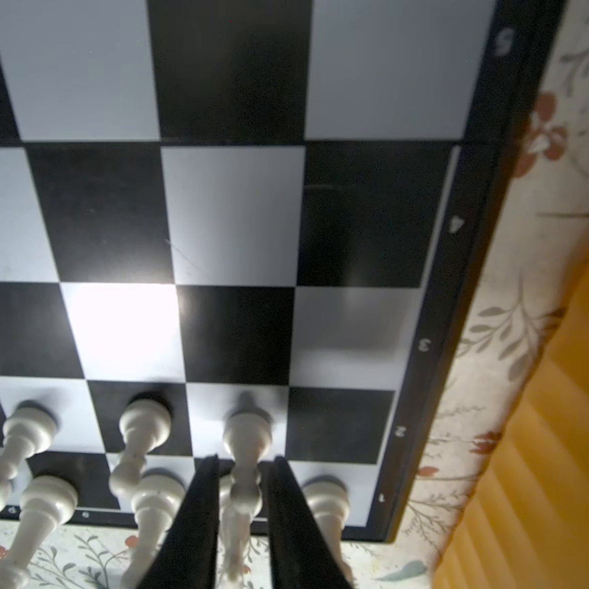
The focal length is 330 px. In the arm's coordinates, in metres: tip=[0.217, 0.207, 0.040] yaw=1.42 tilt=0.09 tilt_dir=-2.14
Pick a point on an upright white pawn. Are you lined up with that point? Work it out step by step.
Upright white pawn: pixel (246, 433)
Going straight down, the gripper lands at: (242, 475)
Offset right in the image ≈ 0.000 m
Offset up in the image ≈ 0.004 m
Image right, in the arm's axes = (cos(yaw), sin(yaw)) = (cos(1.42), sin(1.42)) = (0.150, 0.989)
Image up, in the arm's axes = (-sin(yaw), cos(yaw)) = (-0.989, 0.150)
Move = offset right × image right + offset up × image up = 0.000 × (0.150, 0.989) + 0.004 × (-0.989, 0.150) = (-0.004, 0.001) m
Goal = tip + move = (0.217, 0.207) + (-0.004, 0.001) = (0.213, 0.208) m
Distance to move = √((-0.004)² + 0.001²) = 0.004 m
Lined up (within 0.02 m)? 0.004 < 0.02, so yes
